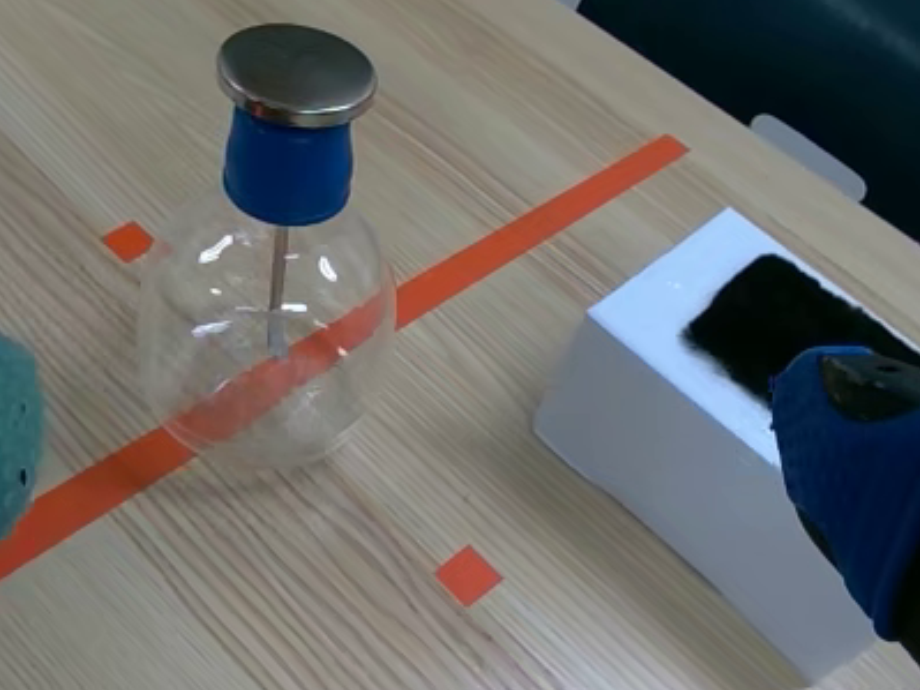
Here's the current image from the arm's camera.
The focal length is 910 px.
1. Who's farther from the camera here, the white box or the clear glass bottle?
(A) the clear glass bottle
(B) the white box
B
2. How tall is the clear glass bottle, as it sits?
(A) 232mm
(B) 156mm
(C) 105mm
B
